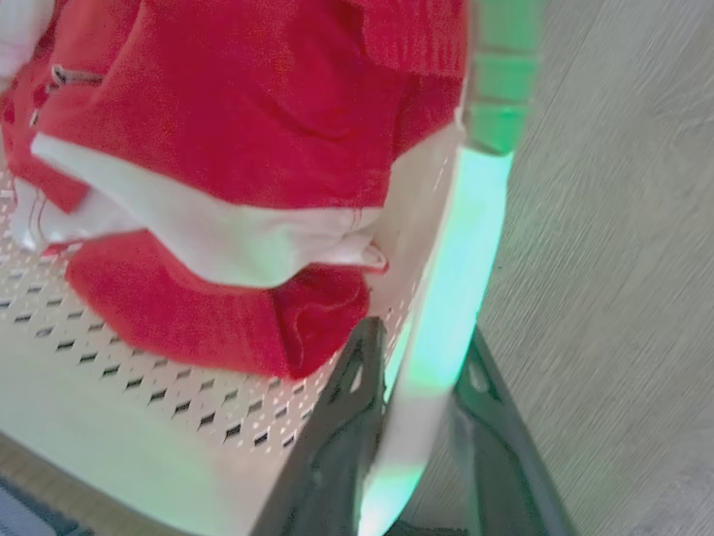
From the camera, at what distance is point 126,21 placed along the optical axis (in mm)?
166

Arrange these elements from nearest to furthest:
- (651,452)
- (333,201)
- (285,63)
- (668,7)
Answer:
(285,63)
(333,201)
(668,7)
(651,452)

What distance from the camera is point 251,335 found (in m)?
0.185

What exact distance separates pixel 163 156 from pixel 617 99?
33.7cm

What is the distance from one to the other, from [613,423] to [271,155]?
1.258 feet

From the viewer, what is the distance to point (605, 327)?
38.2 cm

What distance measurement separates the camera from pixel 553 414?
0.407 metres

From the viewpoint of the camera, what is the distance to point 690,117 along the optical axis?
33.4 cm

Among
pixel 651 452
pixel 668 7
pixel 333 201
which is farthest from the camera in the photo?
pixel 651 452

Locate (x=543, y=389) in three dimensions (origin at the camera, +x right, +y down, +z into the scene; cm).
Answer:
(16.1, 10.6, 40.6)

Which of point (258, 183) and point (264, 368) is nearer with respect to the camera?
point (258, 183)

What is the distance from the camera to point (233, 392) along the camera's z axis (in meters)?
0.188

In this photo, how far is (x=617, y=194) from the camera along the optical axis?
360 mm

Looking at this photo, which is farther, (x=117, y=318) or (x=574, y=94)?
(x=574, y=94)

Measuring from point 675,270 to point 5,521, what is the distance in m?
0.519

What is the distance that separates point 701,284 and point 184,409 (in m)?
0.379

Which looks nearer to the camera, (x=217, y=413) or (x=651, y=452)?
(x=217, y=413)

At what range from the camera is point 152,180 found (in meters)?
0.157

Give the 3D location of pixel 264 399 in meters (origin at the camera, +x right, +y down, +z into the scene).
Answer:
(-0.035, 0.049, 0.188)

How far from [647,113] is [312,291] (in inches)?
12.20

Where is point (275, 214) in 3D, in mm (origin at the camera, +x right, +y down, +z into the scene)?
(-28, -18, 165)

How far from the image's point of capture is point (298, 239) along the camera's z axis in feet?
0.560

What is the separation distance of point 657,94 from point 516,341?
226 mm
